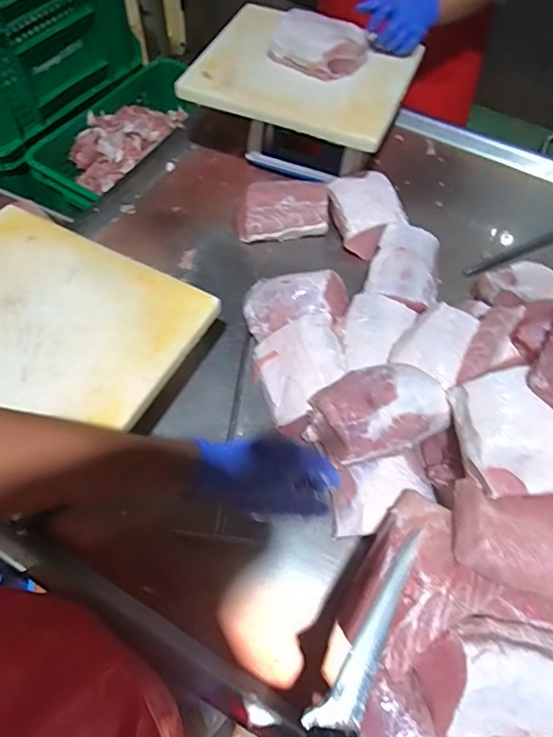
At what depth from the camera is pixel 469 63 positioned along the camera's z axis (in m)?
1.085

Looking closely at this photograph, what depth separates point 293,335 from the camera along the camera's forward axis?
70.3cm

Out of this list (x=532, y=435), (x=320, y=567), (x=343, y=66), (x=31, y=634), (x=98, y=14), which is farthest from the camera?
(x=98, y=14)

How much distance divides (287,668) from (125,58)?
1.328m

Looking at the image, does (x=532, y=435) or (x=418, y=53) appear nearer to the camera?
(x=532, y=435)

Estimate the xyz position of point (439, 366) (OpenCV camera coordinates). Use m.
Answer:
(0.223, -0.003, 0.666)

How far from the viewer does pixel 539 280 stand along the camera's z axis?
2.485 ft

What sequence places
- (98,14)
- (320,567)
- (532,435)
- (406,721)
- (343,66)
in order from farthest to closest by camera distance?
1. (98,14)
2. (343,66)
3. (320,567)
4. (532,435)
5. (406,721)

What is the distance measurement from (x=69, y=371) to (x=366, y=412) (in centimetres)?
36.2

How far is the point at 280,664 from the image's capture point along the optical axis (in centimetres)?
56.4

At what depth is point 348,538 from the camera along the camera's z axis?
0.625 metres

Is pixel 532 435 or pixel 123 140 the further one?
pixel 123 140

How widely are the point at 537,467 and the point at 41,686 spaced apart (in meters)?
0.503

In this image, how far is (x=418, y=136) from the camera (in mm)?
1041

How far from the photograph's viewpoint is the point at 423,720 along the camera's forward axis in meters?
0.496

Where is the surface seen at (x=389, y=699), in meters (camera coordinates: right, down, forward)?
(0.115, 0.338, 0.496)

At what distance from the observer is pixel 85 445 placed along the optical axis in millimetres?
395

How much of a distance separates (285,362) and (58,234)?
1.232 feet

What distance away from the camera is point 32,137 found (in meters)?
1.093

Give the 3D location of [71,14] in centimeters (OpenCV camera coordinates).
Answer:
(-43.6, -75.1, 103.2)

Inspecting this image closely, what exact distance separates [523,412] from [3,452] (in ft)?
1.728

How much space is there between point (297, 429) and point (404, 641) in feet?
0.890
